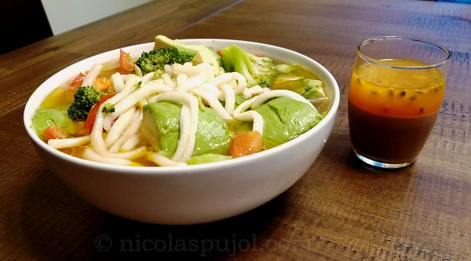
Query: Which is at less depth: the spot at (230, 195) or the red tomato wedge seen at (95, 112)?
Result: That's the spot at (230, 195).
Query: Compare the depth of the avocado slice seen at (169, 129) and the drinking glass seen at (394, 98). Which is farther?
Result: The drinking glass is deeper.
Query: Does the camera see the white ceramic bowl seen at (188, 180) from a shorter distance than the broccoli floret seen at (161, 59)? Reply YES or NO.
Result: YES.
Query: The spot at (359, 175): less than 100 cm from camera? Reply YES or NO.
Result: YES.
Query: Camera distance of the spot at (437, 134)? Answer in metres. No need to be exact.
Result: The depth is 0.47 m.
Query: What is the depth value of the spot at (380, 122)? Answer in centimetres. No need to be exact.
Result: Approximately 43 cm.
